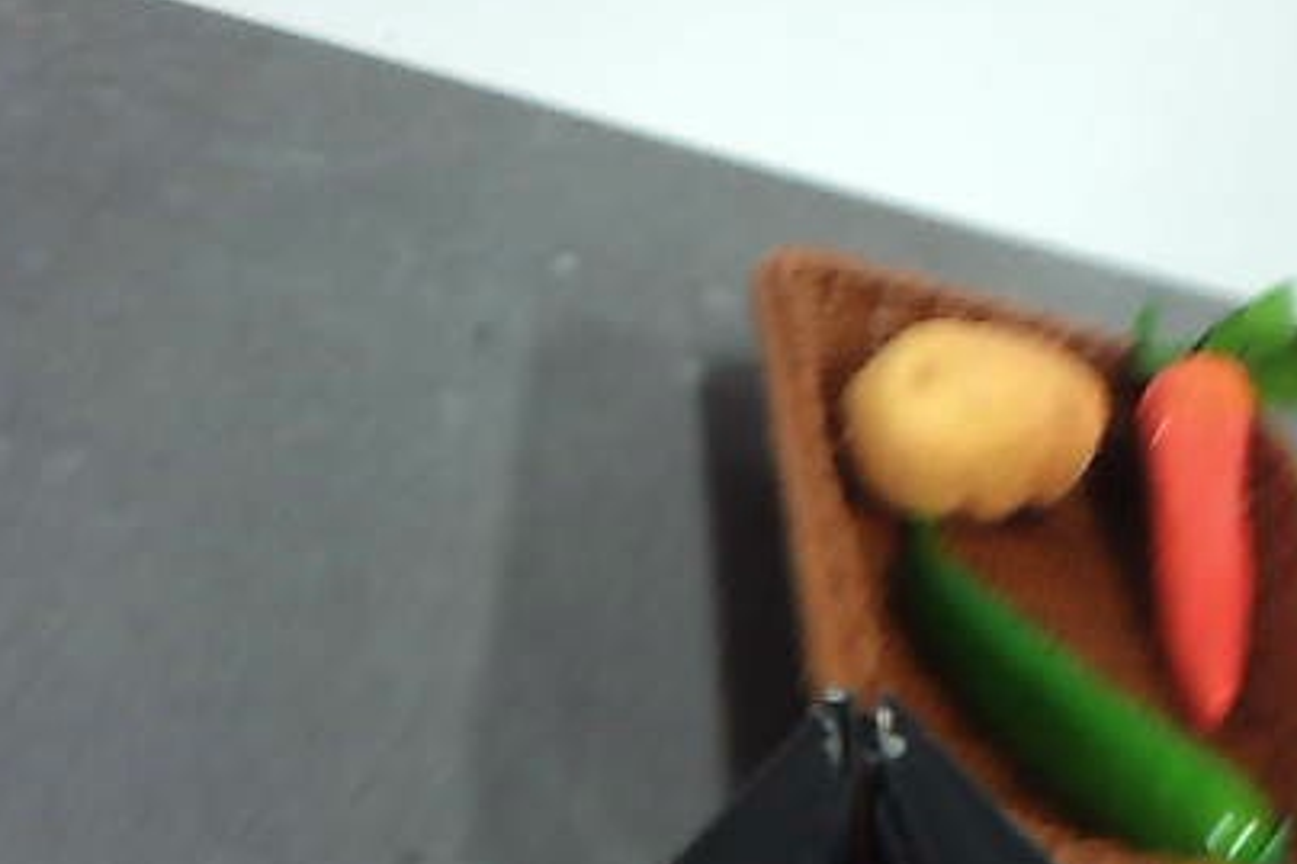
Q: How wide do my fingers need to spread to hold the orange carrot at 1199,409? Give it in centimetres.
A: 3.1 centimetres
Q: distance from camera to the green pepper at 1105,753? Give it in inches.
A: 13.6 inches
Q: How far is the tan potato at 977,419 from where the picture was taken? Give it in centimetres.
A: 44.3 centimetres
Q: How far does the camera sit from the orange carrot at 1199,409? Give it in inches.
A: 19.3 inches
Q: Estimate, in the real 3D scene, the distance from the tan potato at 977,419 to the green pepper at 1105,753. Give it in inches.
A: 5.1 inches
